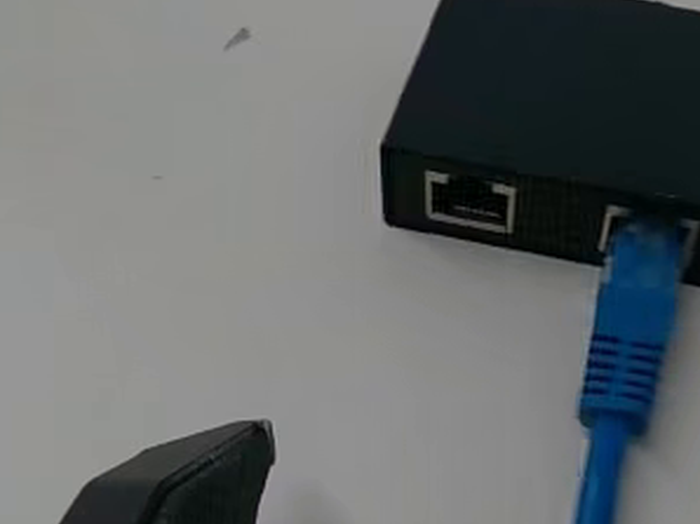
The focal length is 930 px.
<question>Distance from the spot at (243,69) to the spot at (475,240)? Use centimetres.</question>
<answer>5.8 cm</answer>
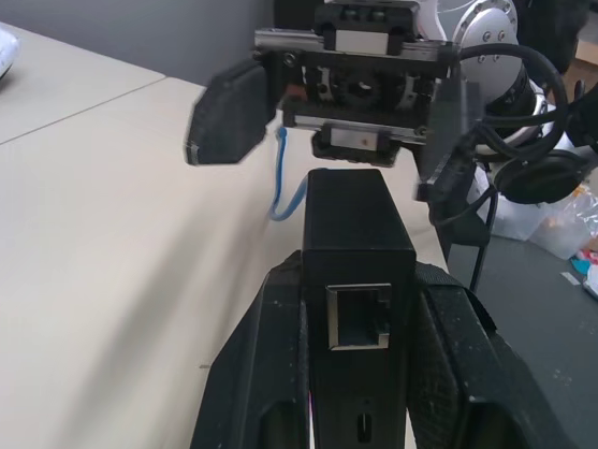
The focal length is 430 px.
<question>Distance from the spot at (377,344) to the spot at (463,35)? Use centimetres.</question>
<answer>21.4 cm</answer>
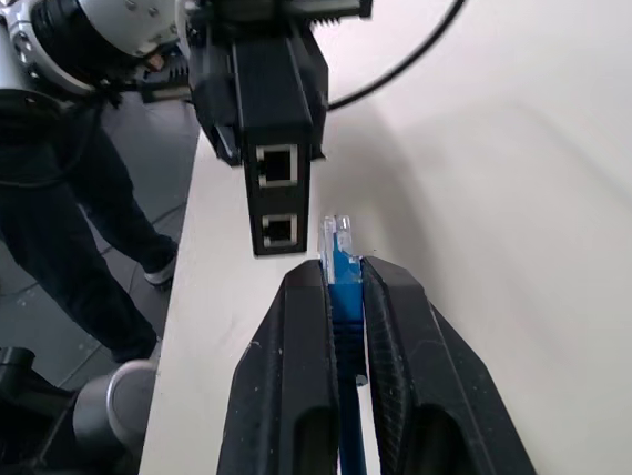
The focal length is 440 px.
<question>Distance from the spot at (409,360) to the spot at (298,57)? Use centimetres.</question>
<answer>10.8 cm</answer>
